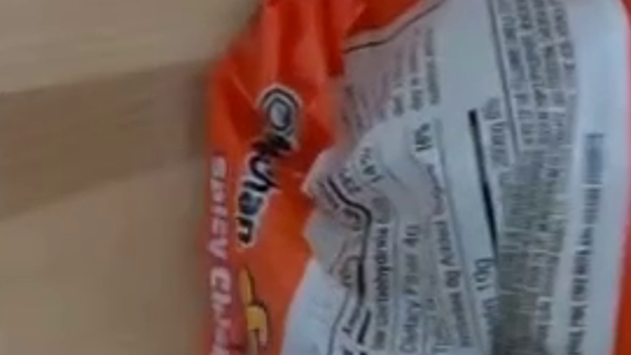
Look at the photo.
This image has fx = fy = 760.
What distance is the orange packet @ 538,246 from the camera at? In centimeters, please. around 9.3 cm
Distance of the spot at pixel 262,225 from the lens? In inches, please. around 4.0 in
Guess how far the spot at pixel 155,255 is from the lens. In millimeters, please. around 124 mm
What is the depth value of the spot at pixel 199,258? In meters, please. around 0.126 m
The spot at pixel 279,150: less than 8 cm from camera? no
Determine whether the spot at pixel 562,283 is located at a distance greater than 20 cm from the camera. no
